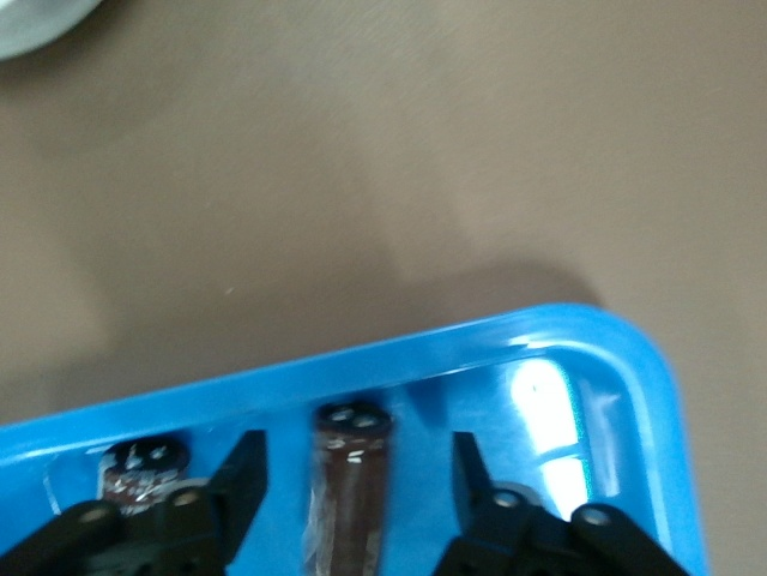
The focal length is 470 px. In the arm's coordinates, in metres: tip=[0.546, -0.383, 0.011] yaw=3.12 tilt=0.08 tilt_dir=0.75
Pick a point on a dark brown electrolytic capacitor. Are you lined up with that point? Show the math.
Dark brown electrolytic capacitor: pixel (350, 492)
Going straight down, the gripper lands at: (358, 468)
Offset right in the image ≈ -0.001 m
Offset up in the image ≈ -0.004 m
Image right, in the arm's axes = (cos(yaw), sin(yaw)) = (cos(3.12), sin(3.12)) = (-1.000, 0.022)
Image up, in the arm's axes = (-sin(yaw), cos(yaw)) = (-0.022, -1.000)
Move = offset right × image right + offset up × image up = -0.001 × (-1.000, 0.022) + (-0.004) × (-0.022, -1.000) = (0.001, 0.004) m
New position = tip + move = (0.546, -0.383) + (0.001, 0.004) = (0.547, -0.379) m
Distance to move = √(0.001² + 0.004²) = 0.004 m
Lined up (within 0.02 m)? 0.004 < 0.02, so yes
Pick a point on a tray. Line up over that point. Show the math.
Tray: pixel (479, 341)
Going straight down, the gripper lands at: (358, 468)
Offset right in the image ≈ 0.041 m
Offset up in the image ≈ 0.050 m
Image right, in the arm's axes = (cos(yaw), sin(yaw)) = (cos(3.12), sin(3.12)) = (-1.000, 0.022)
Image up, in the arm's axes = (-sin(yaw), cos(yaw)) = (-0.022, -1.000)
Move = offset right × image right + offset up × image up = 0.041 × (-1.000, 0.022) + 0.050 × (-0.022, -1.000) = (-0.042, -0.049) m
New position = tip + move = (0.546, -0.383) + (-0.042, -0.049) = (0.504, -0.432) m
Distance to move = √((-0.042)² + (-0.049)²) = 0.065 m
Lined up already (within 0.02 m)? 0.065 ≥ 0.02, so no
